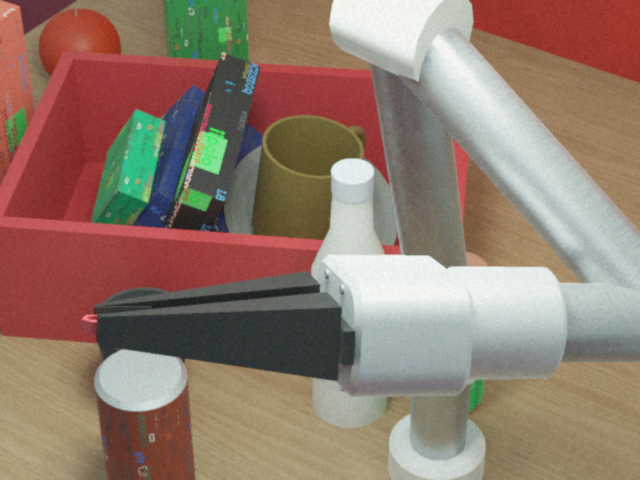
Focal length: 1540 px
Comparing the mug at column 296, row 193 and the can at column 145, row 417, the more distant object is the mug.
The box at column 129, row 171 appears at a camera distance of 1.28 meters.
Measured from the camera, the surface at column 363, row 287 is 0.76 meters away.
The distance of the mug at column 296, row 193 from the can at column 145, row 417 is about 0.26 meters.
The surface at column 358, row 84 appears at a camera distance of 1.40 meters.
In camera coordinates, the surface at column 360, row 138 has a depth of 1.33 meters.
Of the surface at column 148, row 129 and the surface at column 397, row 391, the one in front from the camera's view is the surface at column 397, row 391.
